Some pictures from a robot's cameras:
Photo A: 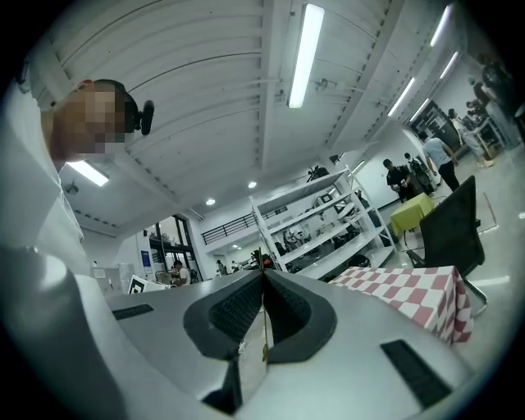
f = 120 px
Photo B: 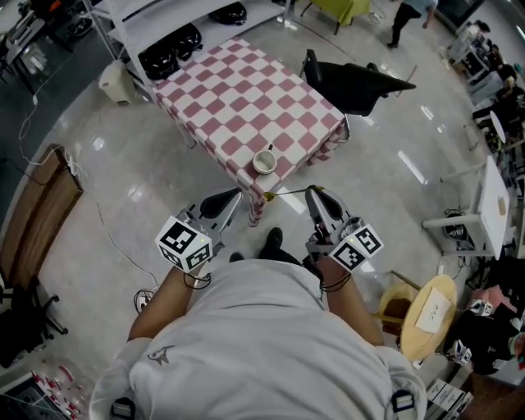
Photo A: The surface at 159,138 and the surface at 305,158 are 285 centimetres apart.
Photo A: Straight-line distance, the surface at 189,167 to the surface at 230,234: 450 centimetres.
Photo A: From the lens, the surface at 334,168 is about 270 centimetres away.
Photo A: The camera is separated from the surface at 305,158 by 278 centimetres.
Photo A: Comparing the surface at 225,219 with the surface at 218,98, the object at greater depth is the surface at 225,219.
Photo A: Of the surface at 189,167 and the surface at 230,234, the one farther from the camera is the surface at 230,234.
